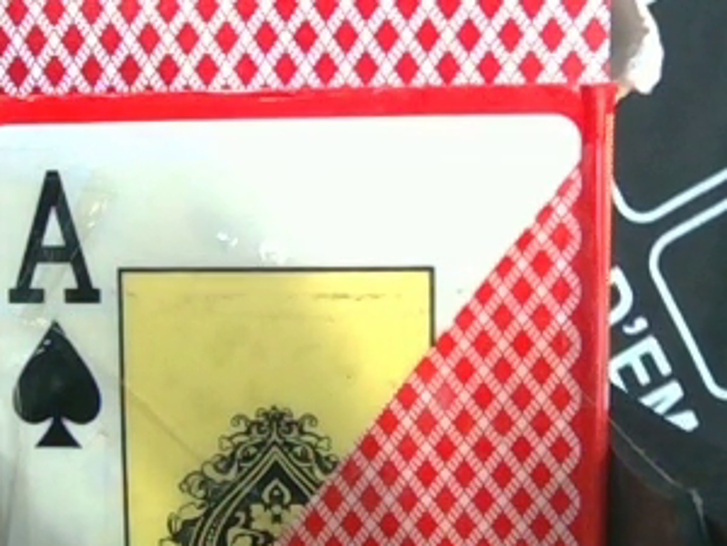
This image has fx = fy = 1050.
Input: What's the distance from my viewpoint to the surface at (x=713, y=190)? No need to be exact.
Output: ~38 cm
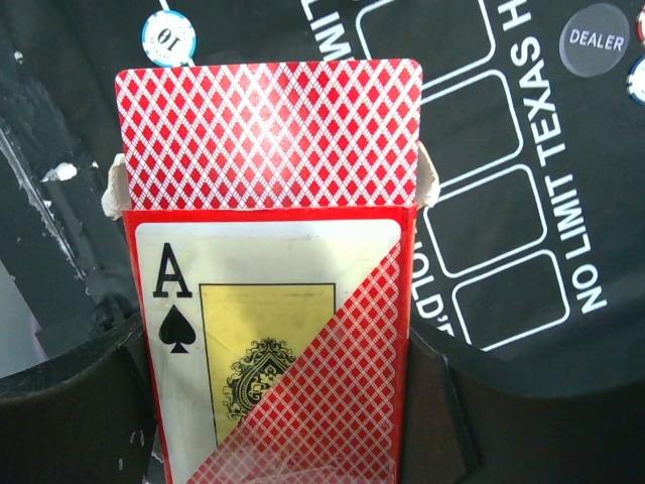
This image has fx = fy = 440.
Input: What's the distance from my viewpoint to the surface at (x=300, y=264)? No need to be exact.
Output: ~10 cm
